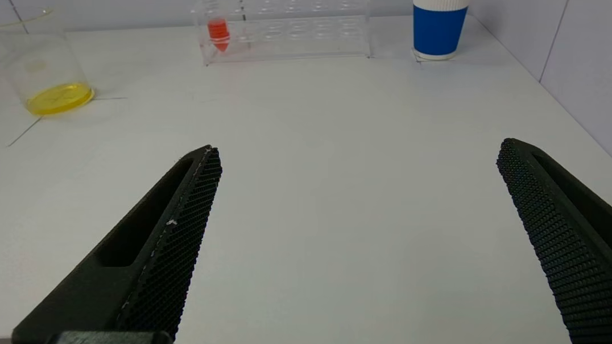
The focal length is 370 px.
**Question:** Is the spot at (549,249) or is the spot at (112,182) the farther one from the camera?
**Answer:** The spot at (112,182).

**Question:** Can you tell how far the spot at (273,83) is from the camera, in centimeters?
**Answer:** Approximately 47.7 centimeters.

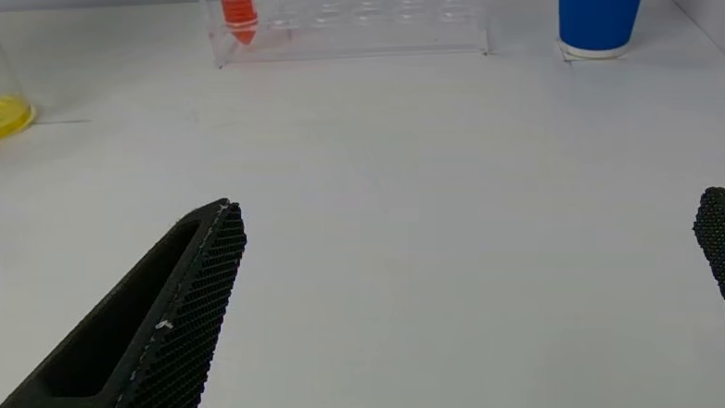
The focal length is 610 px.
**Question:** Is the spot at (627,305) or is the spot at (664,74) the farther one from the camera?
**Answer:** The spot at (664,74).

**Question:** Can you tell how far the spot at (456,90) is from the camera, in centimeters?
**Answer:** Approximately 47.0 centimeters.

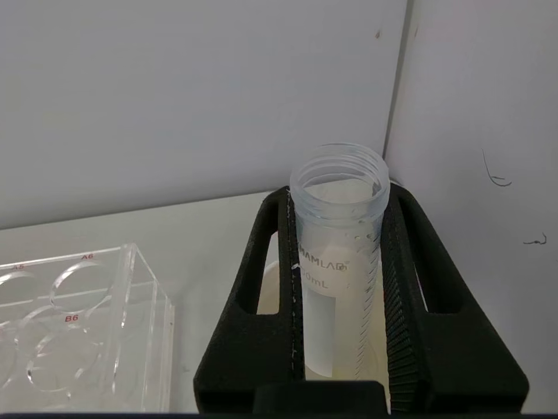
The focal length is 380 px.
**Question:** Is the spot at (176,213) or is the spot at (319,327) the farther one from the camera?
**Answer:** The spot at (176,213).

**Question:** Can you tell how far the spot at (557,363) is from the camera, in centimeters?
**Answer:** Approximately 16.6 centimeters.

